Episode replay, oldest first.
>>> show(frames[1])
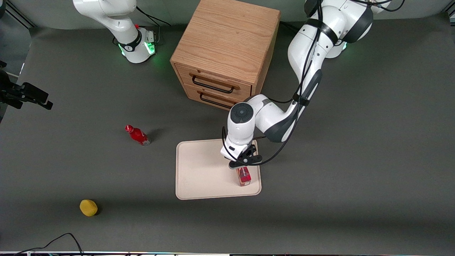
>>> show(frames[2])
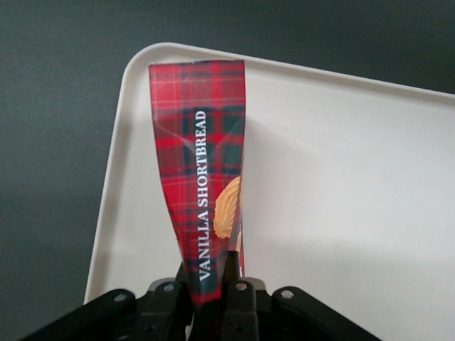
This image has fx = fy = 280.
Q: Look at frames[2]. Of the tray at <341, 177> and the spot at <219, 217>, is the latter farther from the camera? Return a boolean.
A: false
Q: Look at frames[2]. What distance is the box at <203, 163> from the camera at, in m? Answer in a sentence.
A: The box at <203, 163> appears at a camera distance of 0.103 m.
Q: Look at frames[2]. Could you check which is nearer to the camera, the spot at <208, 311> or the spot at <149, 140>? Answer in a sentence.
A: Of the spot at <149, 140> and the spot at <208, 311>, the one nearer the lens is the spot at <208, 311>.
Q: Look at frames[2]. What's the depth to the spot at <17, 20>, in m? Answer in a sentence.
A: The depth of the spot at <17, 20> is 0.215 m.
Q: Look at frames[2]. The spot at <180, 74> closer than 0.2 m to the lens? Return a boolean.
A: true
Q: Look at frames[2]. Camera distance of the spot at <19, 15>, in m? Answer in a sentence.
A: Looking through the camera, the spot at <19, 15> is about 0.215 m away.
